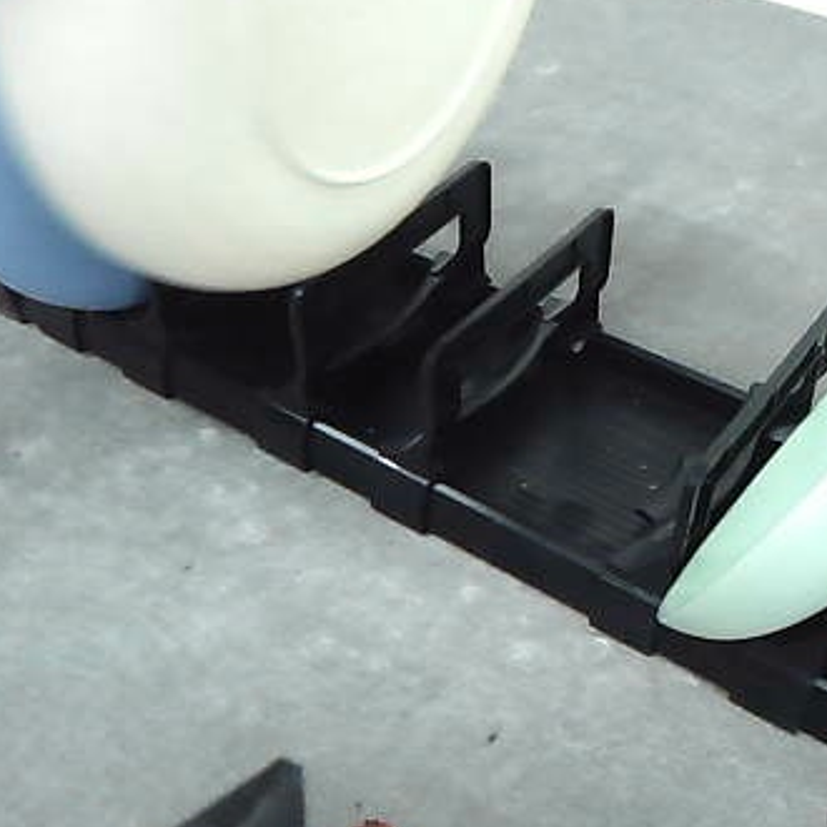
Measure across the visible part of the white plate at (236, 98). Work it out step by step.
Actual size ≈ 13.9 cm
Edge pixels: (6, 107), (484, 107)
Size in pixels = 484 - 6 = 478 px
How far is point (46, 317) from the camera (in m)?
0.456
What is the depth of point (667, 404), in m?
0.437
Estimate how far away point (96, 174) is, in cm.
28.1
